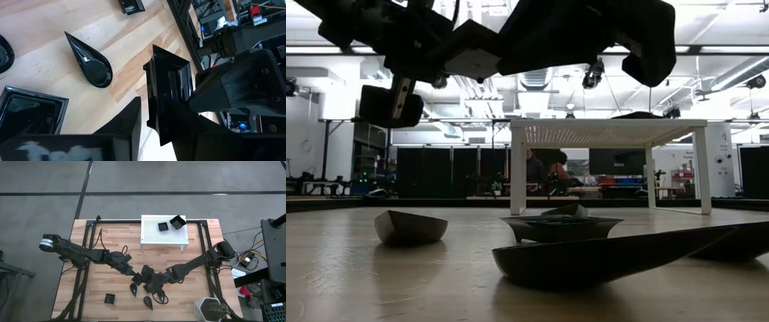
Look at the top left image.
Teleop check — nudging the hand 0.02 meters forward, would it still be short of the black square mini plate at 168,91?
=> no
